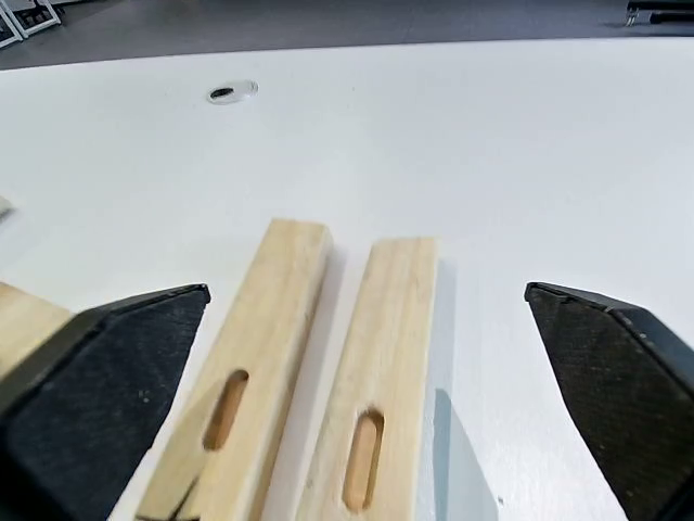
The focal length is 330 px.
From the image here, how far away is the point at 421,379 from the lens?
0.130 meters

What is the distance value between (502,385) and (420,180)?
0.511 ft

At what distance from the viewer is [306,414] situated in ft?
0.480

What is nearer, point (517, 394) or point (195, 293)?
point (195, 293)

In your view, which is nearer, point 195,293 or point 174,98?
point 195,293

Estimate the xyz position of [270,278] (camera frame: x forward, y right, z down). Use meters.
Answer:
(0.173, -0.048, 0.001)

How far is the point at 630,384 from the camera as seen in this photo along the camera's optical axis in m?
0.060

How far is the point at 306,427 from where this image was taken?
5.63 inches

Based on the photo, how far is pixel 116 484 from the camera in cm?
6.0

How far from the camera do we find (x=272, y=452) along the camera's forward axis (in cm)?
13.2

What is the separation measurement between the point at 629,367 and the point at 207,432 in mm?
132

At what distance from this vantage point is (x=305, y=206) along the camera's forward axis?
0.791ft

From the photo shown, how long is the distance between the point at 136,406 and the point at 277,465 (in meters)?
0.087

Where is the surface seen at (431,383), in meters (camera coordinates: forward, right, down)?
(0.150, 0.032, 0.049)

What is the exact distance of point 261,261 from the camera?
7.11 inches

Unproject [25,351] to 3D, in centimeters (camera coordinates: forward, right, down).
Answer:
(16.9, -17.4, 3.9)

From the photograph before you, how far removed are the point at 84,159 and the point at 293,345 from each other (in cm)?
33.9

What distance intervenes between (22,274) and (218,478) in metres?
0.229

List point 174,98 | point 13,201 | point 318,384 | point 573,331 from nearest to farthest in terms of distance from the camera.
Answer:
point 573,331
point 318,384
point 13,201
point 174,98

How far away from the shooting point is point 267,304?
0.532 feet

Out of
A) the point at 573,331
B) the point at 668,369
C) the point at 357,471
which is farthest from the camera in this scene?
the point at 357,471

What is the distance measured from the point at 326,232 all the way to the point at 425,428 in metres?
0.117

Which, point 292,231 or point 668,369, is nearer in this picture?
point 668,369
